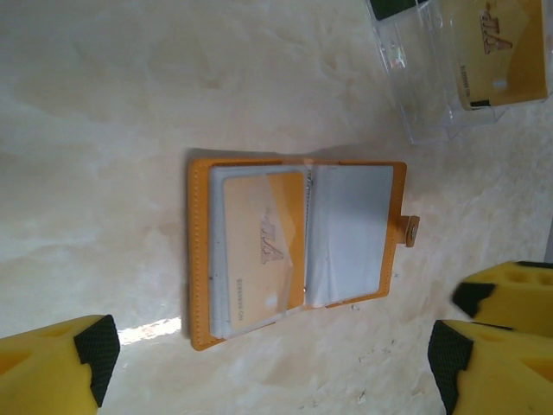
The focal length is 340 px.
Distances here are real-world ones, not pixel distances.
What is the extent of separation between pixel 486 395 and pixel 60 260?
0.155 metres

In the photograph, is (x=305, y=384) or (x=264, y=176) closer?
(x=264, y=176)

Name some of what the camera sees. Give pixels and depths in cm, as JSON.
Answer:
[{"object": "orange card", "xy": [263, 251], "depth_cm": 19.5}]

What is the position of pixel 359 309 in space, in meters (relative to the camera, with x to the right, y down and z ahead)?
(0.072, 0.081, 0.277)

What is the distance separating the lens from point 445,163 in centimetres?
32.0

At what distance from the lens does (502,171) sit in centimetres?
40.1

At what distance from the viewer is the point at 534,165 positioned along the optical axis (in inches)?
18.23

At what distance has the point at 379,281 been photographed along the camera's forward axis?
0.826 ft

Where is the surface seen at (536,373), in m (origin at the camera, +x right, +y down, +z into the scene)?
(0.049, 0.030, 0.062)

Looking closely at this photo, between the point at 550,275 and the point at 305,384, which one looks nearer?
the point at 550,275

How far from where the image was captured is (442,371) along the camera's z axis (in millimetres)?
88

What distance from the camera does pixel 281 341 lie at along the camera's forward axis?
0.760 ft

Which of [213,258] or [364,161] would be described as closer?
[213,258]

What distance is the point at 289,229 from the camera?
20.3cm

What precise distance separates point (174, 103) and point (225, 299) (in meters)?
0.104

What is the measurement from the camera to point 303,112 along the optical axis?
20.9 centimetres

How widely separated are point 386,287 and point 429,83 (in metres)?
0.166

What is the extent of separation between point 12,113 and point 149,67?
0.189ft
